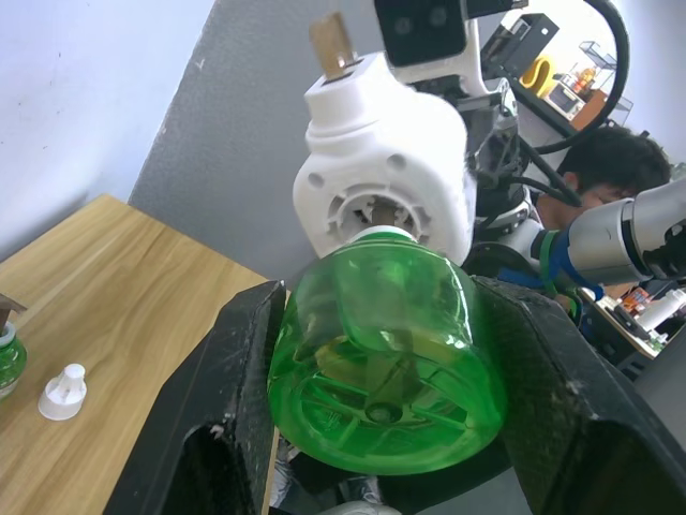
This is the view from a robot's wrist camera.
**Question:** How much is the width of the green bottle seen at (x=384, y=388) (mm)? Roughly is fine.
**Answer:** ~41 mm

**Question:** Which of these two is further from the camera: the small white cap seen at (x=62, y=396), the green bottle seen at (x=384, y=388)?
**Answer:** the small white cap

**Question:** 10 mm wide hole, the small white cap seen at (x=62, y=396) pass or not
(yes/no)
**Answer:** no

